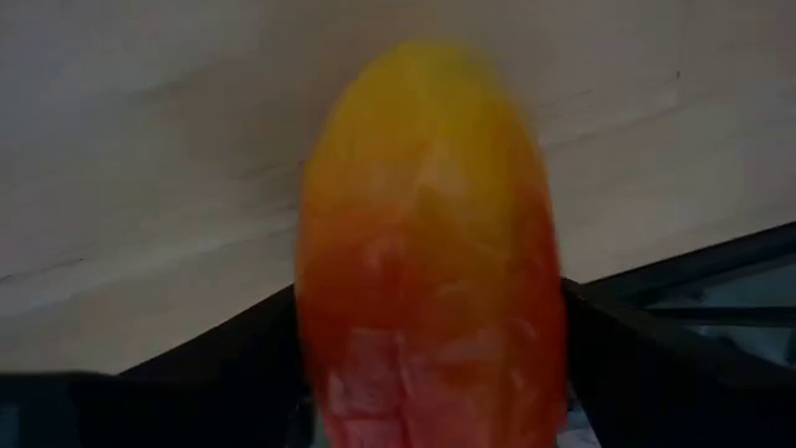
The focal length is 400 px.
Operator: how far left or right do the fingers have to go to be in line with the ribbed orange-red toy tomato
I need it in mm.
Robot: 4 mm left
